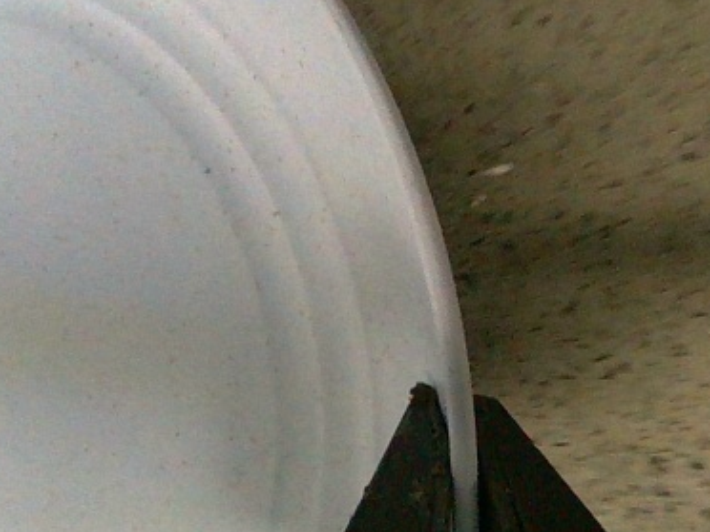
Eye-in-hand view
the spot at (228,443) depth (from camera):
12cm
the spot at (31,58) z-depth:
13cm
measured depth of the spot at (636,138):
15cm
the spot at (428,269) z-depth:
10cm
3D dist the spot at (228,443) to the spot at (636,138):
10cm
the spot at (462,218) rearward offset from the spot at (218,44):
3cm
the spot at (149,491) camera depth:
13cm
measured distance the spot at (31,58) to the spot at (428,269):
8cm
